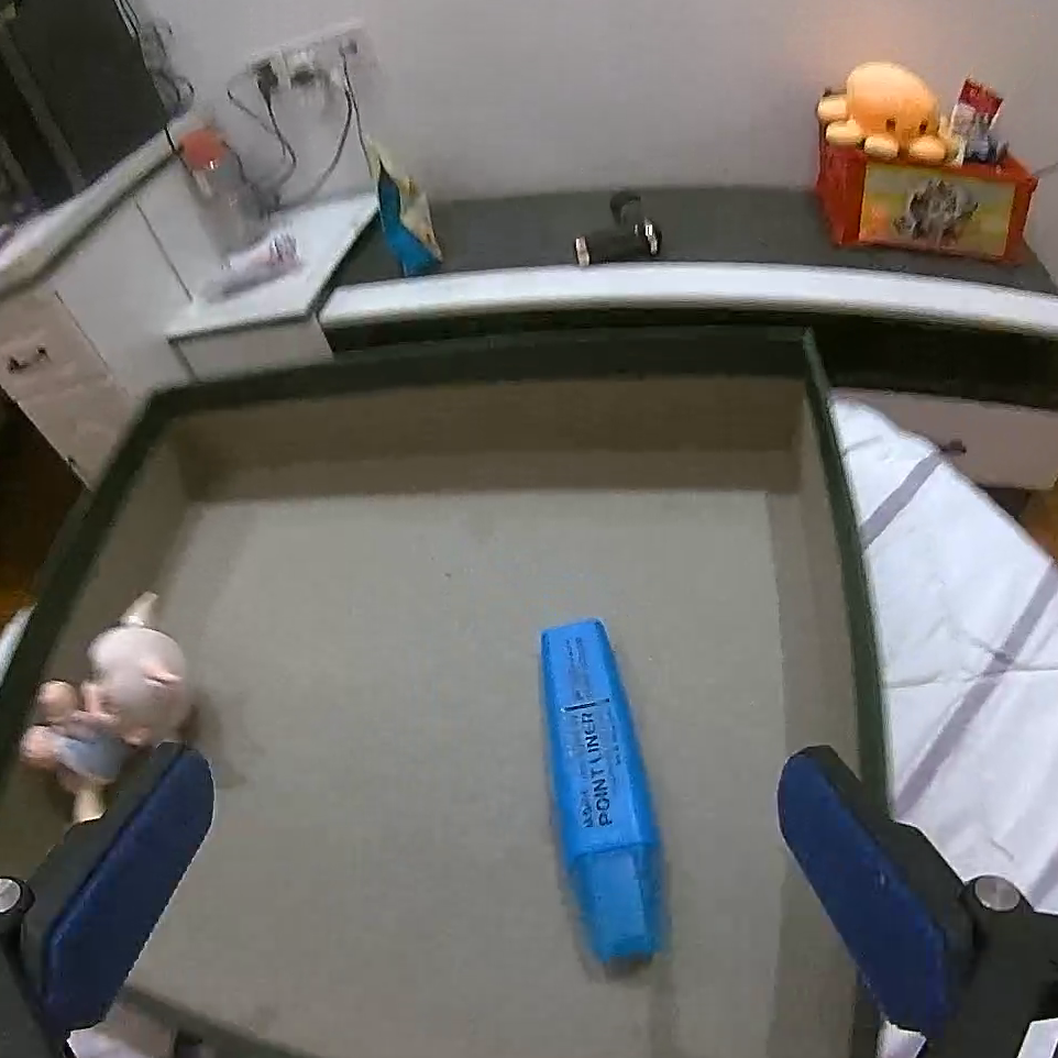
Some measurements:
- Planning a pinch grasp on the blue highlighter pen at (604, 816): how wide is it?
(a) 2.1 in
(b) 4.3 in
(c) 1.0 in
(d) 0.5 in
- (c) 1.0 in
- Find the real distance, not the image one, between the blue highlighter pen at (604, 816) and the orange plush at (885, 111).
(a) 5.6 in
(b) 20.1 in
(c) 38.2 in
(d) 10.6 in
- (c) 38.2 in
